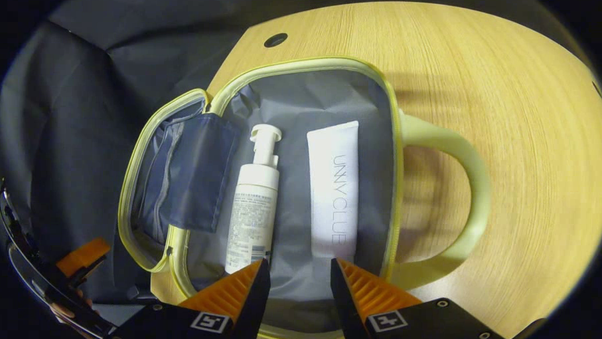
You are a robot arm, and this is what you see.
- the depth at the point at (349, 228), in cm? Roughly is fine. Digits only.
= 19
- Tell me the distance from the viewpoint to the point at (426, 57). Measure in cm. Roughly is fine. Digits only.
= 22
- Tell me whether the point at (164, 202) is closer to the camera than the point at (327, 187).
= no
- What's the 3D distance the point at (194, 90) to the point at (349, 228), in cm? Roughly is fine. Digits only.
= 31
- Distance from the point at (393, 212) to the point at (426, 57), in cm? Roughly is fine. Digits only.
= 25
- Need the closer of the point at (393, 212) and the point at (409, 248) to the camera.
= point at (393, 212)
- Are the camera and the point at (194, 90) separated by more than 10 centimetres?
= yes
